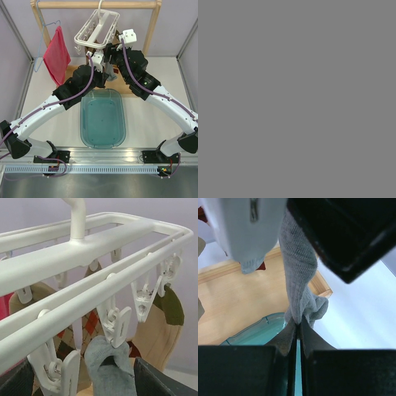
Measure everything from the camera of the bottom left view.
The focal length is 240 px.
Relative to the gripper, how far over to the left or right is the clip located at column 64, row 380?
Left 11 millimeters.

